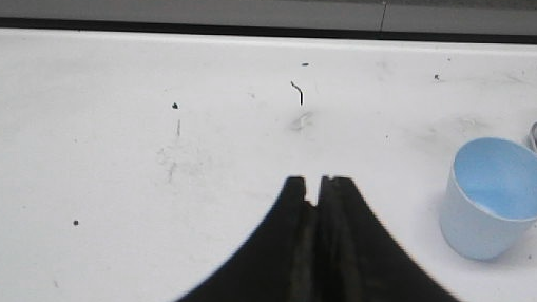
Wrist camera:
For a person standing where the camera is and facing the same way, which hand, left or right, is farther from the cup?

left

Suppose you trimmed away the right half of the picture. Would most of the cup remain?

no

